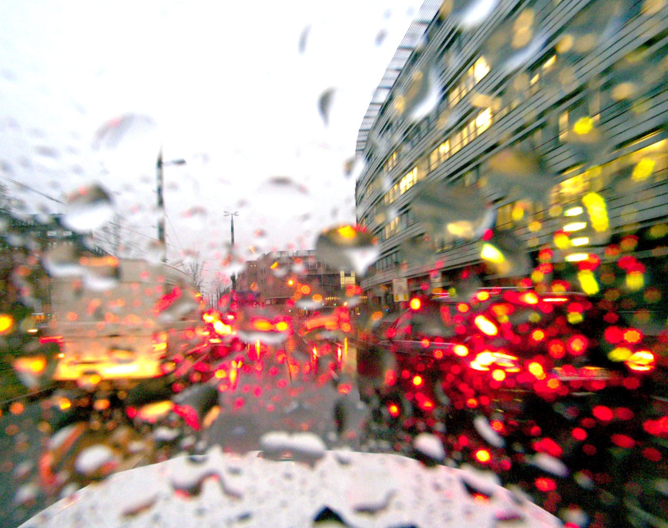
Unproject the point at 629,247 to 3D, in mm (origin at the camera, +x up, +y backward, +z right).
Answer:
(426, -14595, 10066)

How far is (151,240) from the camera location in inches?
232

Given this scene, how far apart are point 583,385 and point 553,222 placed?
13700 millimetres

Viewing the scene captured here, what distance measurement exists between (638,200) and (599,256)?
6.69ft

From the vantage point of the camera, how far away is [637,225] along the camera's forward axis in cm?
1462

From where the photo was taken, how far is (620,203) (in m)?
14.8

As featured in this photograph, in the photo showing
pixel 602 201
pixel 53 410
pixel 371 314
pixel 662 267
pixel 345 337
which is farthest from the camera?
pixel 345 337

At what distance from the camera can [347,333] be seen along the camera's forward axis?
5595 cm

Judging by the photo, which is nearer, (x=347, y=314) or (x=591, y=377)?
(x=591, y=377)

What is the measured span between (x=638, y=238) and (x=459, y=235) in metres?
10.2

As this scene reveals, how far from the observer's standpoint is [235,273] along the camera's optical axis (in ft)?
94.2

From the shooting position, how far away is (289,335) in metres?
21.2

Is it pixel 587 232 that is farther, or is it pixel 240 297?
pixel 240 297

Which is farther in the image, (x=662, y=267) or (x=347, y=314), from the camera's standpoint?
(x=347, y=314)

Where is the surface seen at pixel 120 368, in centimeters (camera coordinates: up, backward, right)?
(-166, -544, -352)

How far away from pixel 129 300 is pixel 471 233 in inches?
857

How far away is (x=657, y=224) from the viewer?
46.9ft

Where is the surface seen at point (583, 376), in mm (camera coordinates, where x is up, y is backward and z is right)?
(-892, -3111, 1916)

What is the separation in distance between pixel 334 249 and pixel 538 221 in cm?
4214

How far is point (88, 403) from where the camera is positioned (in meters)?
5.22

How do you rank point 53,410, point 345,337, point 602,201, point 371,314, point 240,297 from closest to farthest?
point 53,410 → point 602,201 → point 240,297 → point 371,314 → point 345,337

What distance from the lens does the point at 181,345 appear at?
6.24 metres

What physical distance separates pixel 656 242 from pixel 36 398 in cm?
1815
